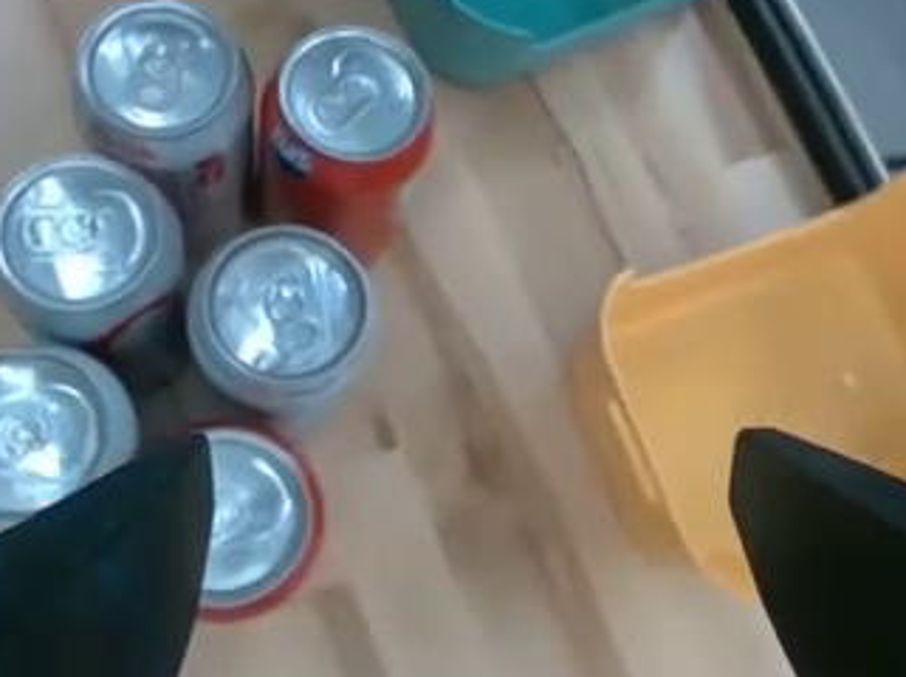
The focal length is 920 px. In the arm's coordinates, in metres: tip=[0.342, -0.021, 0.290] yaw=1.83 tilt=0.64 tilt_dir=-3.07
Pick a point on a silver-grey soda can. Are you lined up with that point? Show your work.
Silver-grey soda can: pixel (35, 427)
Spot straight below the gripper: (341, 551)
Error right in the picture ≈ -0.102 m
Error up in the picture ≈ 0.033 m
Picture right, in the arm's axes = (cos(yaw), sin(yaw)) = (cos(1.83), sin(1.83)) = (-0.256, 0.967)
Picture up, in the arm's axes = (-sin(yaw), cos(yaw)) = (-0.967, -0.256)
Move = error right × picture right + error up × picture up = -0.102 × (-0.256, 0.967) + 0.033 × (-0.967, -0.256) = (-0.006, -0.107) m
Goal = tip + move = (0.342, -0.021) + (-0.006, -0.107) = (0.336, -0.128) m
Length of the move = √((-0.006)² + (-0.107)²) = 0.107 m
Lined up (within 0.02 m)? 0.107 ≥ 0.02, so no
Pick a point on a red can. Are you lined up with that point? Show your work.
Red can: pixel (348, 91)
Spot straight below the gripper: (341, 551)
Error right in the picture ≈ -0.007 m
Error up in the picture ≈ 0.155 m
Picture right, in the arm's axes = (cos(yaw), sin(yaw)) = (cos(1.83), sin(1.83)) = (-0.256, 0.967)
Picture up, in the arm's axes = (-sin(yaw), cos(yaw)) = (-0.967, -0.256)
Move = error right × picture right + error up × picture up = -0.007 × (-0.256, 0.967) + 0.155 × (-0.967, -0.256) = (-0.148, -0.046) m
Goal = tip + move = (0.342, -0.021) + (-0.148, -0.046) = (0.194, -0.067) m
Length of the move = √((-0.148)² + (-0.046)²) = 0.155 m
Lined up (within 0.02 m)? 0.155 ≥ 0.02, so no
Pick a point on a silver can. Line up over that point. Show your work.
Silver can: pixel (162, 63)
Spot straight below the gripper: (341, 551)
Error right in the picture ≈ -0.072 m
Error up in the picture ≈ 0.160 m
Picture right, in the arm's axes = (cos(yaw), sin(yaw)) = (cos(1.83), sin(1.83)) = (-0.256, 0.967)
Picture up, in the arm's axes = (-sin(yaw), cos(yaw)) = (-0.967, -0.256)
Move = error right × picture right + error up × picture up = -0.072 × (-0.256, 0.967) + 0.160 × (-0.967, -0.256) = (-0.136, -0.111) m
Goal = tip + move = (0.342, -0.021) + (-0.136, -0.111) = (0.206, -0.132) m
Length of the move = √((-0.136)² + (-0.111)²) = 0.176 m
Lined up before moving (within 0.02 m)? 0.176 ≥ 0.02, so no
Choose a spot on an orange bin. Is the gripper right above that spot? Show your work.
Orange bin: pixel (856, 334)
Spot straight below the gripper: (341, 551)
Error right in the picture ≈ 0.264 m
Error up in the picture ≈ 0.108 m
Picture right, in the arm's axes = (cos(yaw), sin(yaw)) = (cos(1.83), sin(1.83)) = (-0.256, 0.967)
Picture up, in the arm's axes = (-sin(yaw), cos(yaw)) = (-0.967, -0.256)
Move = error right × picture right + error up × picture up = 0.264 × (-0.256, 0.967) + 0.108 × (-0.967, -0.256) = (-0.172, 0.228) m
Goal = tip + move = (0.342, -0.021) + (-0.172, 0.228) = (0.170, 0.207) m
Length of the move = √((-0.172)² + 0.228²) = 0.286 m
Lined up (within 0.02 m)? 0.286 ≥ 0.02, so no
